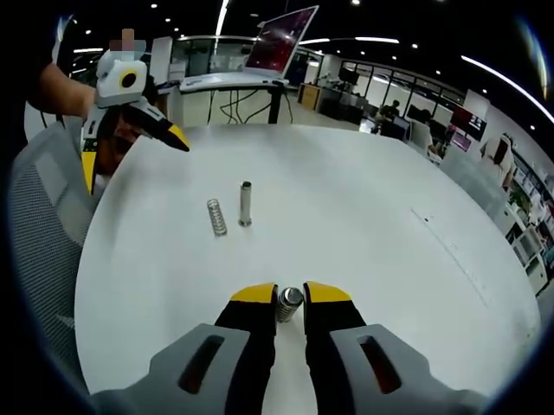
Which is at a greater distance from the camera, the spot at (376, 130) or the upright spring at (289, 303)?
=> the spot at (376, 130)
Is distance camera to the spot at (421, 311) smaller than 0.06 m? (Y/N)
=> N
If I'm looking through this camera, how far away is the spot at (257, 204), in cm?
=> 25.7 cm
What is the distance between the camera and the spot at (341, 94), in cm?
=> 427.0 cm
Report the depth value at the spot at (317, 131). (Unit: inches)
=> 22.6 in
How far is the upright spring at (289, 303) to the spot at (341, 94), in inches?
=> 214.2 in
